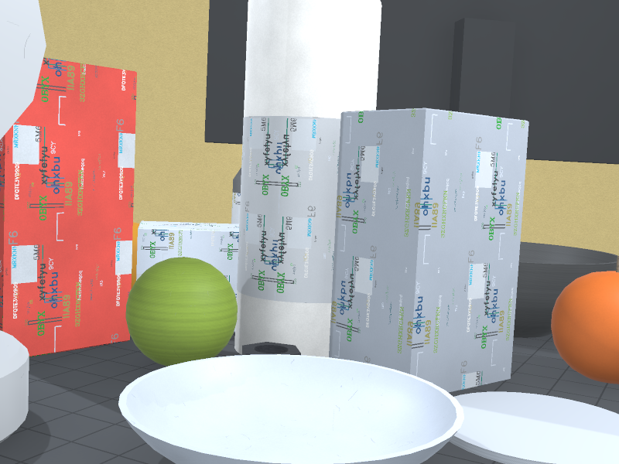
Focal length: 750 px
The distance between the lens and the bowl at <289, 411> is 14.2 in.
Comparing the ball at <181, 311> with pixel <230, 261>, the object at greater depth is pixel <230, 261>.
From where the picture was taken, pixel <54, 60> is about 17.8 in away.
